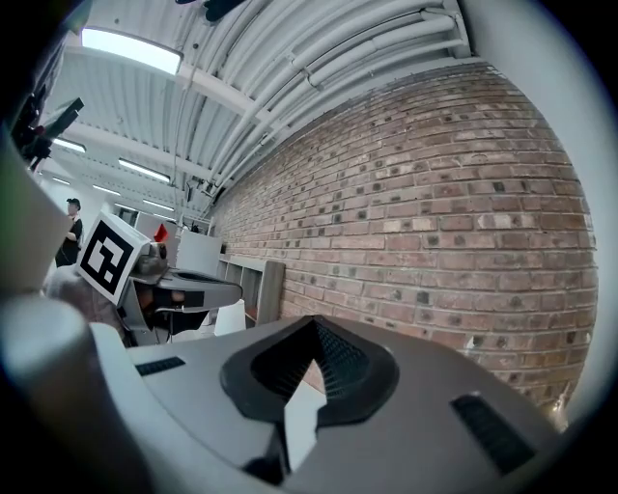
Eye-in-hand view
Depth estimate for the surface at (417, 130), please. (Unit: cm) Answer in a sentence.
In this image, the depth of the surface at (417, 130) is roughly 45.3 centimeters.

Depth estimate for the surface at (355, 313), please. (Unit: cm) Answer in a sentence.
In this image, the depth of the surface at (355, 313) is roughly 50.9 centimeters.

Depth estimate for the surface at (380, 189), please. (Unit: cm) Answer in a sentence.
In this image, the depth of the surface at (380, 189) is roughly 53.9 centimeters.

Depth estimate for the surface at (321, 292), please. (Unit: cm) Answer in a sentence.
In this image, the depth of the surface at (321, 292) is roughly 63.1 centimeters.

